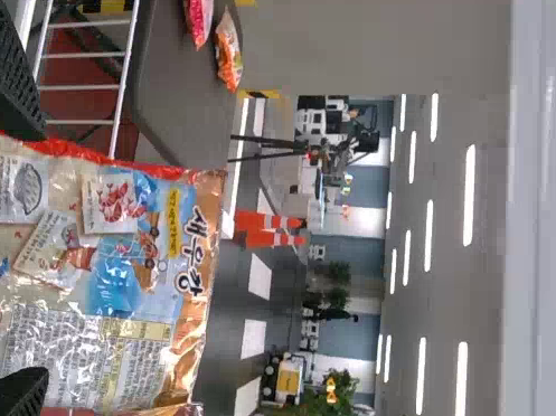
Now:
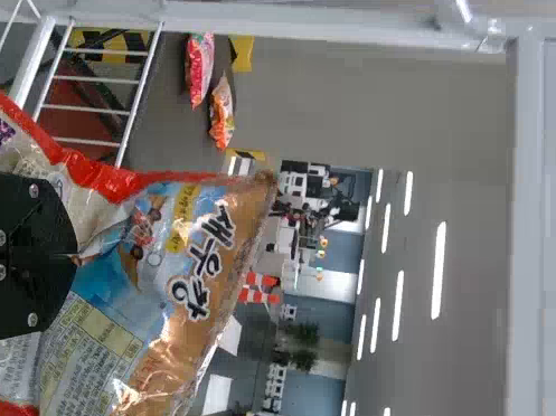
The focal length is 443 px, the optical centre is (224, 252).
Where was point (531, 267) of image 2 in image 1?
[527, 160]
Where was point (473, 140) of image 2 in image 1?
[499, 50]
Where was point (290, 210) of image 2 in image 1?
[308, 147]
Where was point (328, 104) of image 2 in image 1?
[339, 30]
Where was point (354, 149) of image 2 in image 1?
[370, 76]
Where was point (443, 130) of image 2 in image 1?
[465, 43]
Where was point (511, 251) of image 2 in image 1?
[506, 146]
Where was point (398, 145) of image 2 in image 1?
[418, 66]
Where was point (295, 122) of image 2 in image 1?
[307, 54]
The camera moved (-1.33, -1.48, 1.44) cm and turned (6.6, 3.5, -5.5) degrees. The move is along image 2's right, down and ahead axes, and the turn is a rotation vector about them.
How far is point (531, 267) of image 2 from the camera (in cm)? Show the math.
In image 1: (527, 160)
Lens distortion: small
Without the rotation = (527, 160) rotated by (-6.6, -3.5, 5.5) degrees = (490, 241)
Parallax in x = 490 − 531 = -41 px
Pixels from centre = 490 − 224 = 266 px
Depth = (focal length × move right − pixels from centre × move ahead) / parallax = (443 × (-1.33) − 266 × 1.44) / (-41) = (-589.19 − 383.04) / (-41) = -972.23 / (-41) = 23.7 cm
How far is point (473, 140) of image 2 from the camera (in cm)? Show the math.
In image 1: (499, 50)
Lens distortion: small
Without the rotation = (499, 50) rotated by (-6.6, -3.5, 5.5) degrees = (467, 138)
Parallax in x = 467 − 473 = -6 px, too small to triangulate
Estimated depth ≈ 182.5 cm
